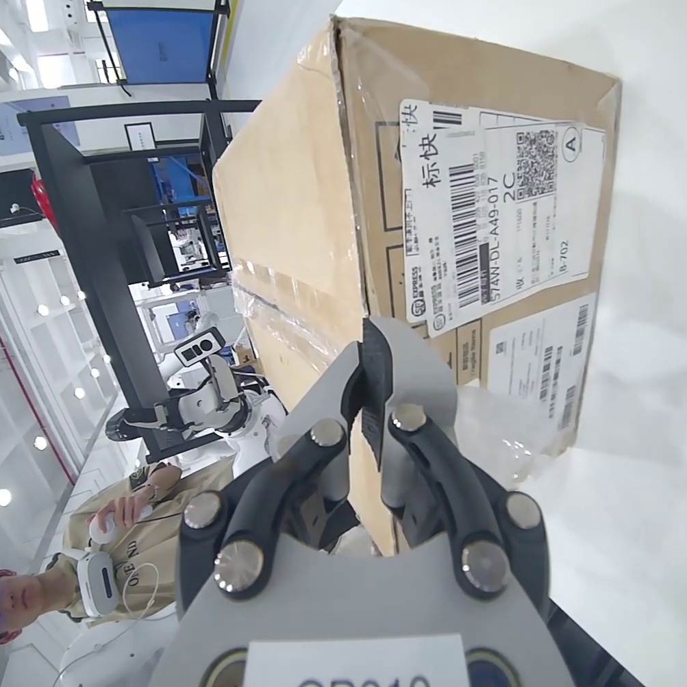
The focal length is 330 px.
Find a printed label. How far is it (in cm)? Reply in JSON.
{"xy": [405, 660], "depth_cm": 4.5}
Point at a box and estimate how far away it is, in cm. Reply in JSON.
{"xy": [322, 196], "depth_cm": 13.5}
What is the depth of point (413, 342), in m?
0.101
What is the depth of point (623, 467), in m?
0.213
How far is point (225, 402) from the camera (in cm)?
43.6
